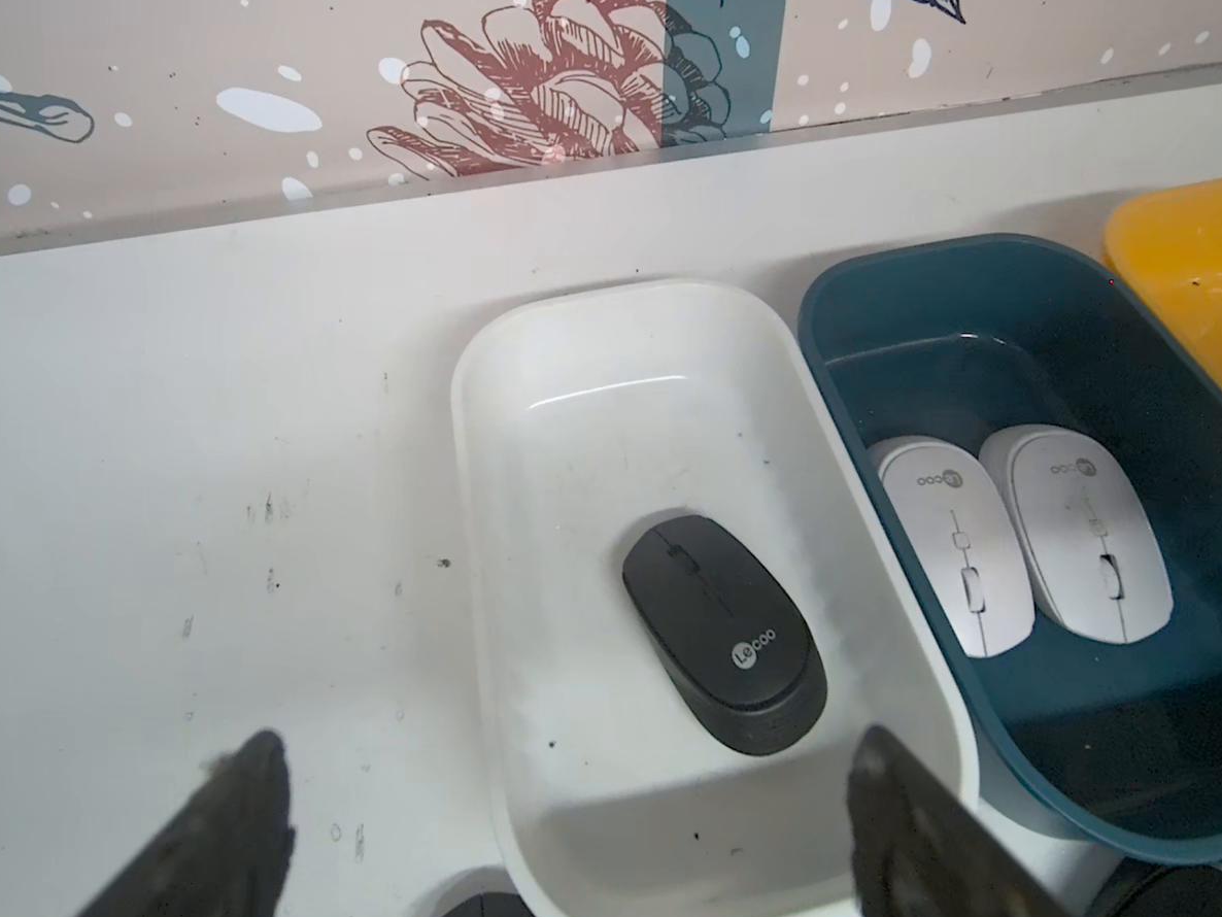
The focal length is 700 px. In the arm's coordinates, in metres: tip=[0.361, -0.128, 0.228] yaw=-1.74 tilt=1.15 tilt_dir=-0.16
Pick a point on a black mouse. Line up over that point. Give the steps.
Black mouse: pixel (731, 634)
Where the gripper would land: (580, 887)
Gap right in the picture ≈ 0.064 m
Gap up in the picture ≈ 0.077 m
Picture right, in the arm's axes = (cos(yaw), sin(yaw)) = (cos(-1.74), sin(-1.74)) = (-0.168, -0.986)
Picture up, in the arm's axes = (-sin(yaw), cos(yaw)) = (0.986, -0.168)
Move = gap right * picture right + gap up * picture up = 0.064 * (-0.168, -0.986) + 0.077 * (0.986, -0.168) = (0.065, -0.076) m
Target = tip + move = (0.361, -0.128) + (0.065, -0.076) = (0.426, -0.204) m
Length of the move = sqrt(0.065^2 + (-0.076)^2) = 0.100 m
Lined up before moving (within 0.02 m)? 0.100 >= 0.02, so no
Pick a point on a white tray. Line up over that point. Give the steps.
White tray: pixel (635, 402)
Where the gripper would land: (580, 887)
Gap right in the picture ≈ 0.035 m
Gap up in the picture ≈ 0.205 m
Picture right, in the arm's axes = (cos(yaw), sin(yaw)) = (cos(-1.74), sin(-1.74)) = (-0.168, -0.986)
Picture up, in the arm's axes = (-sin(yaw), cos(yaw)) = (0.986, -0.168)
Move = gap right * picture right + gap up * picture up = 0.035 * (-0.168, -0.986) + 0.205 * (0.986, -0.168) = (0.196, -0.069) m
Target = tip + move = (0.361, -0.128) + (0.196, -0.069) = (0.557, -0.197) m
Length of the move = sqrt(0.196^2 + (-0.069)^2) = 0.208 m
Lined up before moving (within 0.02 m)? 0.208 >= 0.02, so no
